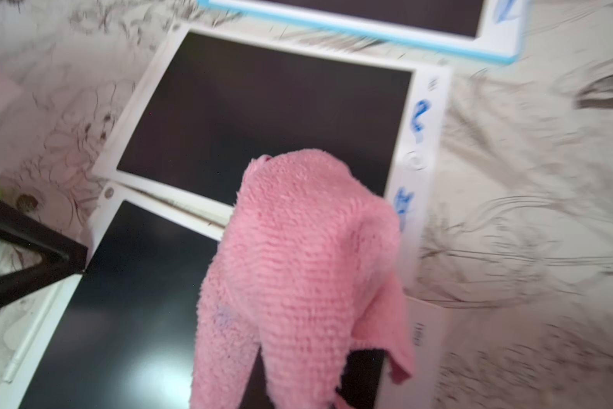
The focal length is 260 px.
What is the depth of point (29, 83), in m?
0.273
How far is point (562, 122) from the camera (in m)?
0.180
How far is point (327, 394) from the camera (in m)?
0.063
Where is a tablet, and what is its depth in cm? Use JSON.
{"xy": [450, 6], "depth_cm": 22.3}
